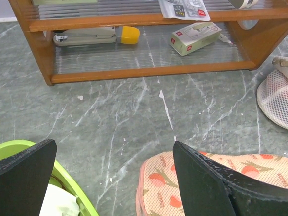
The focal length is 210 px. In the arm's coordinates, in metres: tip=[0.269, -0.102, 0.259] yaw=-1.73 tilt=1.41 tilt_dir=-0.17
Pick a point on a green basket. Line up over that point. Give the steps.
Green basket: at (13, 147)
Spot straight below the gripper: (113, 202)
Offset right in the picture ≈ -0.159 m
Offset up in the picture ≈ 0.067 m
Picture right, in the arm's axes = (cos(yaw), sin(yaw)) = (cos(-1.73), sin(-1.73)) = (-0.159, -0.987)
Picture up, in the arm's axes = (-sin(yaw), cos(yaw)) = (0.987, -0.159)
Move = offset right · picture right + offset up · picture up = -0.159 · (-0.159, -0.987) + 0.067 · (0.987, -0.159) = (0.091, 0.146) m
Target = tip + move = (0.269, -0.102) + (0.091, 0.146) = (0.360, 0.044) m
Length of the move = √(0.091² + 0.146²) = 0.172 m
Lined up before moving (within 0.02 m)? 0.172 ≥ 0.02, so no
